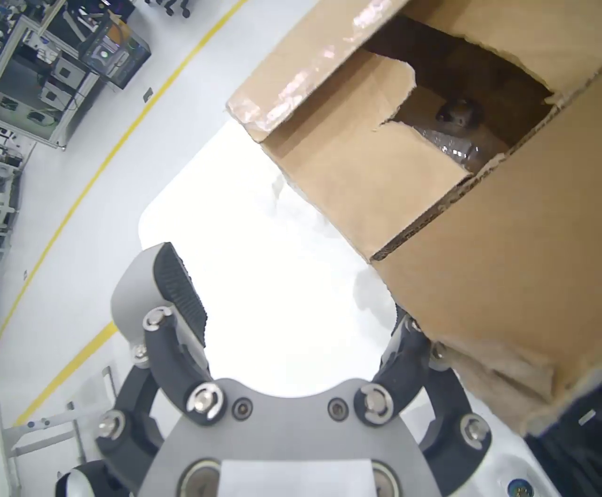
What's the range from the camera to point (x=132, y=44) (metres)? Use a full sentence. The camera depth at point (x=132, y=44) is 1.83 m.
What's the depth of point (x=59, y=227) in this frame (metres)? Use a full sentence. Along the camera's viewing axis, point (x=59, y=227) is 2.16 m out.
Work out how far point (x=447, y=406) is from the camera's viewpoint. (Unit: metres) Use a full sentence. From the lens, point (x=447, y=406) is about 0.07 m away.
